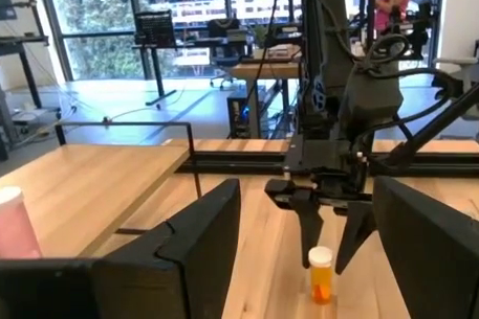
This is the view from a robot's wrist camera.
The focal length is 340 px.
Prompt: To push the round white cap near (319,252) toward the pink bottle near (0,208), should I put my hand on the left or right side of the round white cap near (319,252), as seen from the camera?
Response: right

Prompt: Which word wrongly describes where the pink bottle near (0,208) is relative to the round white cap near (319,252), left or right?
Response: right

